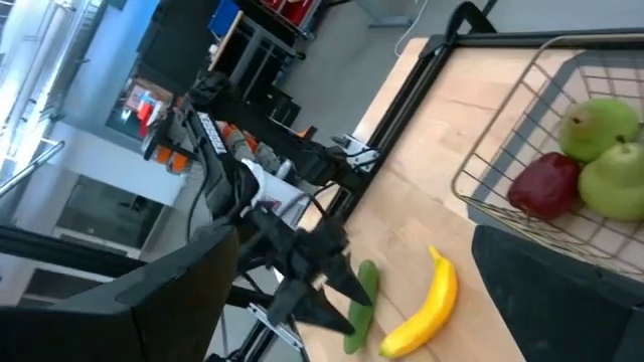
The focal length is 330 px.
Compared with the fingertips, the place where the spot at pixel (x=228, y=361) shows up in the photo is lower.
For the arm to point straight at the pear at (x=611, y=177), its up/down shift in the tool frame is 0.053 metres down.
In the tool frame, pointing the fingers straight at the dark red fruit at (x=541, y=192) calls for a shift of 0.248 metres right and 0.089 metres down.
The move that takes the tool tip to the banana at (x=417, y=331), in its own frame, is 0.126 metres right, 0.313 metres down and 0.271 metres forward.
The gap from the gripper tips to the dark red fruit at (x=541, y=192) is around 0.370 metres.
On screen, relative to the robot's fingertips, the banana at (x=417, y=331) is lower.
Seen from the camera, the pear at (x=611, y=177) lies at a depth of 0.325 metres.
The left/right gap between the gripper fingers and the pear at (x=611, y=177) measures 0.279 metres right.
